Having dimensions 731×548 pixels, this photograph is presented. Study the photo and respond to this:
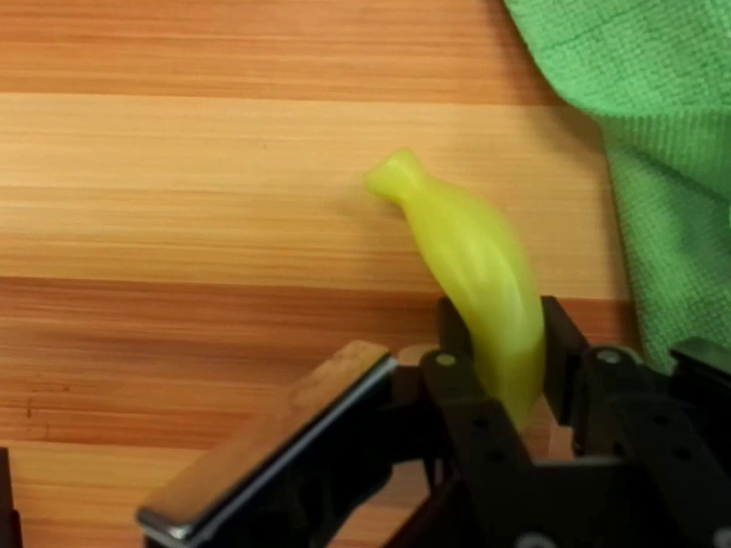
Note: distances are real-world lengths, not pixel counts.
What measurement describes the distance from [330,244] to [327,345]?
0.036 meters

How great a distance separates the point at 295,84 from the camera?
17.8 cm

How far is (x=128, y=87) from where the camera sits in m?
0.186

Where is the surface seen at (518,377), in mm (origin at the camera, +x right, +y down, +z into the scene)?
(42, 28, 149)

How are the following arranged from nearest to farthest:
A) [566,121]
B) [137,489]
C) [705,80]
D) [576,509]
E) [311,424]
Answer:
[576,509] → [311,424] → [705,80] → [566,121] → [137,489]

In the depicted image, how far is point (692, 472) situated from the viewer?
0.078 metres

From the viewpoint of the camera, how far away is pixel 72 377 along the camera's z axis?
0.209 meters

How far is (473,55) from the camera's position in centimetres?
16.9

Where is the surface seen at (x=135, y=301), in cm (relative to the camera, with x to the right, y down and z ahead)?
(-7.9, 1.0, 20.1)

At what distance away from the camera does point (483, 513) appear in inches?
2.87

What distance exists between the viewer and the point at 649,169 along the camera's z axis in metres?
0.155

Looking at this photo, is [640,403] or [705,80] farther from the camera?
[705,80]

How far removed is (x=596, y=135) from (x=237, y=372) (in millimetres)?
144

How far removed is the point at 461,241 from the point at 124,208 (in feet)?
0.378

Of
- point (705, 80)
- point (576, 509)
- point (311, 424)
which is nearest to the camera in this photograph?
point (576, 509)

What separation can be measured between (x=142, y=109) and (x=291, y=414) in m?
0.125

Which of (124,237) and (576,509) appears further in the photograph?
(124,237)

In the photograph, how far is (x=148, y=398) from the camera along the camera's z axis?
20.6cm

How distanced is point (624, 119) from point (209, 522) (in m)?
0.136

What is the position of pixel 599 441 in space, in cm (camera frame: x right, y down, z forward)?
(4.7, 3.4, 11.0)

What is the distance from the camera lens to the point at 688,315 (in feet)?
0.510

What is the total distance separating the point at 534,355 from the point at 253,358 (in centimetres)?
9.9

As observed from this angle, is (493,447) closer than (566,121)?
Yes
